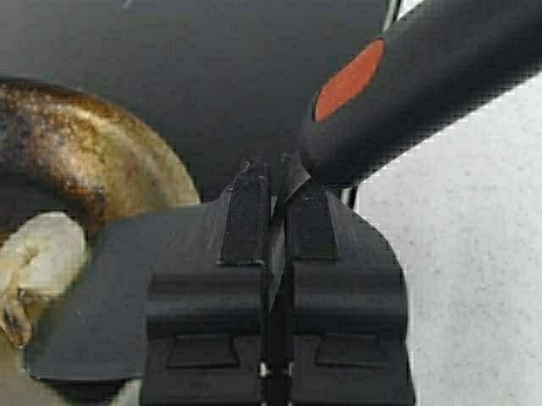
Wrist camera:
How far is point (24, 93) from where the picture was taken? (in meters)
0.257 m
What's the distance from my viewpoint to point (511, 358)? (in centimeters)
20.5 cm
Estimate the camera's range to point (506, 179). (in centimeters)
24.5 cm
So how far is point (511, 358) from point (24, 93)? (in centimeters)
24.3 cm
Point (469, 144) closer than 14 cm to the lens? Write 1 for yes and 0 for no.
0
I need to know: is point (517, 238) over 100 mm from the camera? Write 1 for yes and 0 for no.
1
